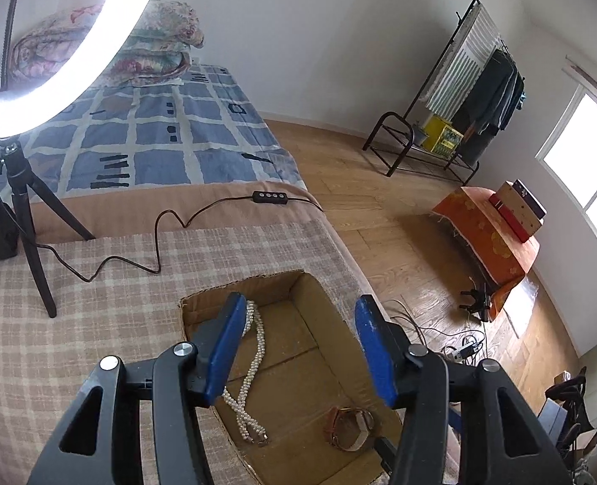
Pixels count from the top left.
What's the range from the camera to point (274, 157)? Answer in a sentence. Answer: Point (274, 157) appears at a camera distance of 63.2 centimetres.
Does this frame include the box? Yes or no? Answer: Yes
Please compute the straight-line distance between point (293, 180) and point (179, 438). Answer in a sentence. Answer: The segment joining point (293, 180) and point (179, 438) has a length of 58.4 centimetres.
